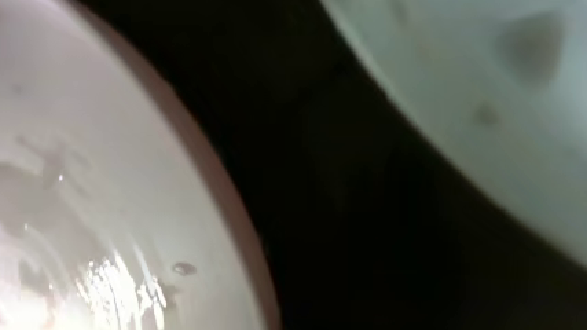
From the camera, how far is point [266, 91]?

around 89 millimeters

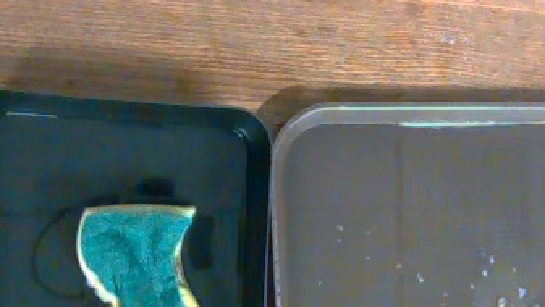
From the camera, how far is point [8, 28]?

around 345 millimeters

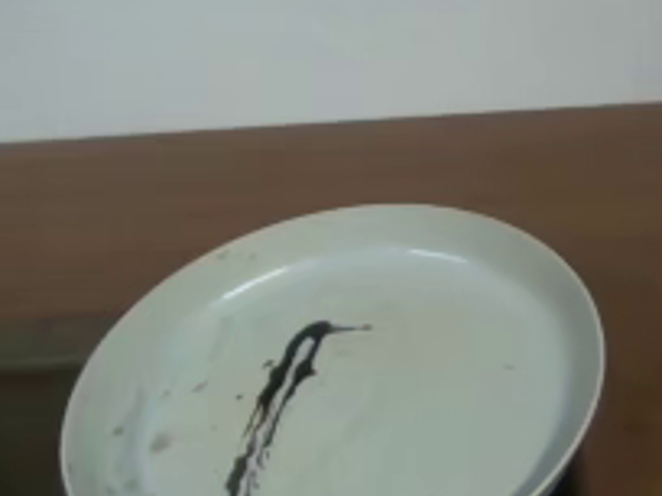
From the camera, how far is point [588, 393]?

around 343 millimeters

